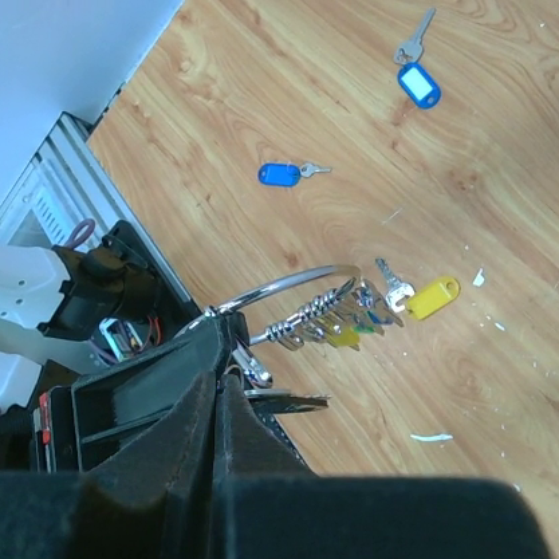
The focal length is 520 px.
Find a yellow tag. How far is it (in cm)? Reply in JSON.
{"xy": [445, 288], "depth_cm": 43.7}
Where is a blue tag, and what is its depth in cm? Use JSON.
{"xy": [284, 174], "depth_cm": 52.8}
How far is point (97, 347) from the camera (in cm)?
65.9
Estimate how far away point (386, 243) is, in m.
0.470
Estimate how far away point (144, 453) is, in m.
0.088
